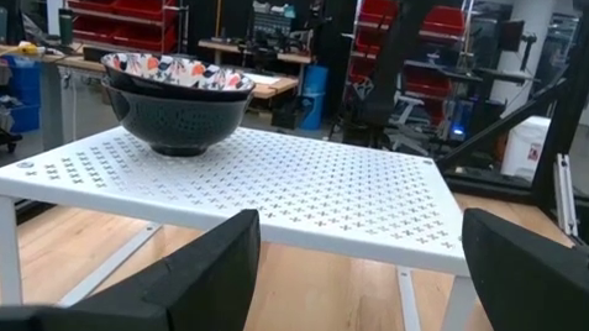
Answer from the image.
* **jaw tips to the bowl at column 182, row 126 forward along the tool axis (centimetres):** 19.4
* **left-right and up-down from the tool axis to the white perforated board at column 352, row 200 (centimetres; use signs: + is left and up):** [-0.6, -7.2]
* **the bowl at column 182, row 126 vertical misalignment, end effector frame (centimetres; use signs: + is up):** -2.3
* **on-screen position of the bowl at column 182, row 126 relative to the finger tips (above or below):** above
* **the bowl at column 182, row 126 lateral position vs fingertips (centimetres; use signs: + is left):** 12.2
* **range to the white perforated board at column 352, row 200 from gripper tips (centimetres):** 18.3
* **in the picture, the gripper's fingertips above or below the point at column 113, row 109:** below
